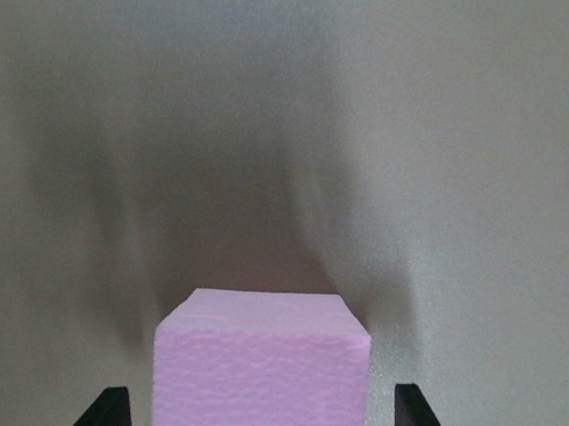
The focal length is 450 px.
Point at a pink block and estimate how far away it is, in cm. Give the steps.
Position in the image: (260, 372)
Edges: (154, 396), (365, 403)
Size in pixels = √((365 - 154)² + (403 - 396)²) = 211 px
Real size ≈ 5.9 cm
Depth = focal length · real size / size in pixels = 450 · 5.9 / 211 = 12.6 cm
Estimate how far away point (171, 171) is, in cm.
18.1
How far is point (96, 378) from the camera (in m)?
0.184
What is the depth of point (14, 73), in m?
0.178
